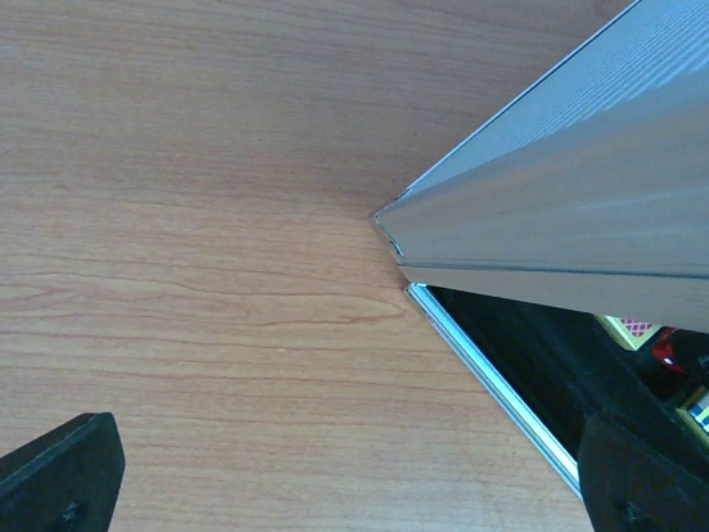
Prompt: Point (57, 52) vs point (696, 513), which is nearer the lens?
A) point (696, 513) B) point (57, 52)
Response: A)

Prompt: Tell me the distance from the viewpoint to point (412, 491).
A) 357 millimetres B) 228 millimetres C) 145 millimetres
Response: B)

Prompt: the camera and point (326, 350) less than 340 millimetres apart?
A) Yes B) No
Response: A)

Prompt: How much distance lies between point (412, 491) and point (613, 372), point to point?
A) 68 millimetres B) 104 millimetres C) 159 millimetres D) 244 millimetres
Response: B)

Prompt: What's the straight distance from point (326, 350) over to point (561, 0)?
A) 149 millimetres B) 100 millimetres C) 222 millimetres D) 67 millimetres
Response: C)

